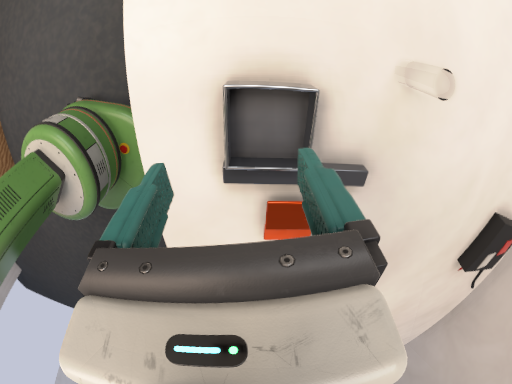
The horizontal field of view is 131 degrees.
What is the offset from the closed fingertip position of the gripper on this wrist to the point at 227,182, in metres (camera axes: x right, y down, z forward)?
(-0.017, 0.002, 0.110)

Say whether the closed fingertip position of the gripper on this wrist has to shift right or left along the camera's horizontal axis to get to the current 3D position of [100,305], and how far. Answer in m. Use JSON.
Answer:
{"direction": "left", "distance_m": 0.029}

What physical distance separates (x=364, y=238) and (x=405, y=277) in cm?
54.7

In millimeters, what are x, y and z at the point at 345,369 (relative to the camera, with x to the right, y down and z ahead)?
(19, 37, 34)

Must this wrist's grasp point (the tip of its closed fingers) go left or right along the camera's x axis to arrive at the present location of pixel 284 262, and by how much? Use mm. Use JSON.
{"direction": "right", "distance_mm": 25}

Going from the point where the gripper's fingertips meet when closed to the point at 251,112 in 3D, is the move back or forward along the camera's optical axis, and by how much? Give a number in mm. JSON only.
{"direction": "forward", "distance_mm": 72}

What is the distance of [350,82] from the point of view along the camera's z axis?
210 millimetres

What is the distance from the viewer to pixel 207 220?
321 millimetres

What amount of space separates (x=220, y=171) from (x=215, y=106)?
0.268ft

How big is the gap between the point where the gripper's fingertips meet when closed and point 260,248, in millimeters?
93

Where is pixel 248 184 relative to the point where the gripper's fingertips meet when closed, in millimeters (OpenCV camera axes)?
(7, 4, 134)

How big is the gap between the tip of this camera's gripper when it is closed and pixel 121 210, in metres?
0.077

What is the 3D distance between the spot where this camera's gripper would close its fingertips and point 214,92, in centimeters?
11.6

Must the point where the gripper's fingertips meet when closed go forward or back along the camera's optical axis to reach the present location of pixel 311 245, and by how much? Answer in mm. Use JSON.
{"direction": "back", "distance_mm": 87}

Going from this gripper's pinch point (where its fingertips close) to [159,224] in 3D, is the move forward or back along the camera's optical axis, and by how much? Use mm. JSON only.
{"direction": "back", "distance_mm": 26}

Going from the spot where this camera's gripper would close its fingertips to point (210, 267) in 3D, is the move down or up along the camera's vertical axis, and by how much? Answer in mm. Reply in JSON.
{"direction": "down", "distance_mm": 35}

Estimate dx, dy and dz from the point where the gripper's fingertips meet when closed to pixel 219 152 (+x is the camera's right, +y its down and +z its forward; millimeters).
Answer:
(-26, -33, 107)

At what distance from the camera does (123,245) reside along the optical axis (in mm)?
84

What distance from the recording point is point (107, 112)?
66.6 cm

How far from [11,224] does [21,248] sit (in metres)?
0.137
